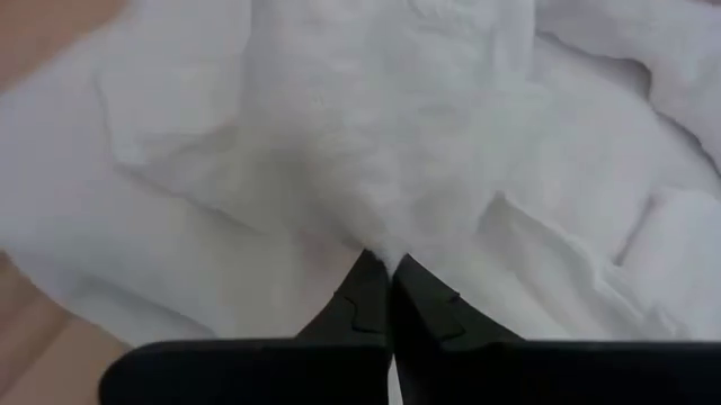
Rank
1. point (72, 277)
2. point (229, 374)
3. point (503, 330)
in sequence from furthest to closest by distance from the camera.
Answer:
point (72, 277)
point (503, 330)
point (229, 374)

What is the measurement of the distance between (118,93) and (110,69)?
0.039 feet

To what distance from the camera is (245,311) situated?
0.13 m

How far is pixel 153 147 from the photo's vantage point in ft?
0.45

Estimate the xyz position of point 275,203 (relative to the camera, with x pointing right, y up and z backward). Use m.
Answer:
(-0.035, 0.001, -0.147)

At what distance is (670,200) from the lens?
0.22 metres

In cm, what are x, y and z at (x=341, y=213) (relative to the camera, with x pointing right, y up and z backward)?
(-0.9, -0.3, -14.7)

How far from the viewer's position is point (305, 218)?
14.9 cm

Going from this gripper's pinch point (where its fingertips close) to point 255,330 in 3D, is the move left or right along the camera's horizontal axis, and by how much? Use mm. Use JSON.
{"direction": "left", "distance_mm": 50}

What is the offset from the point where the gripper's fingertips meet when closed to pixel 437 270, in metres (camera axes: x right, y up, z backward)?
(0.022, -0.009, -0.051)

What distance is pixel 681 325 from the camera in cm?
19.4

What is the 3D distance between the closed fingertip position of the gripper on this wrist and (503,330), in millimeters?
49

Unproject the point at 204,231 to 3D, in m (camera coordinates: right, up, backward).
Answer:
(-0.059, -0.009, -0.136)

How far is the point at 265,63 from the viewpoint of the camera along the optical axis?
0.16 m

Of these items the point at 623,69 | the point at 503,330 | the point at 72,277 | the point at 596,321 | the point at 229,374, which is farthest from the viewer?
the point at 623,69

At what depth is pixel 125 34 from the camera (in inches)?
5.93

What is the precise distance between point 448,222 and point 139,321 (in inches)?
5.06

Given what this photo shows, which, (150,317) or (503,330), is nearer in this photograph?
(503,330)

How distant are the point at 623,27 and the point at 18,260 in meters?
0.33

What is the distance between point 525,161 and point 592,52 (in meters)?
0.11

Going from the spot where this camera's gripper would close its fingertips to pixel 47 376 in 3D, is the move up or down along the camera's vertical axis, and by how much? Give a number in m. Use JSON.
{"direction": "down", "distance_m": 0.031}

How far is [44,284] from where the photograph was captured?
117mm

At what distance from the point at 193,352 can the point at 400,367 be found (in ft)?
0.21

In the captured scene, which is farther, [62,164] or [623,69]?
[623,69]

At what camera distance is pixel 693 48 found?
0.24 metres

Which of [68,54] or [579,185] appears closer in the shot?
[68,54]

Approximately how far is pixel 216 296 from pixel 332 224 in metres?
0.05
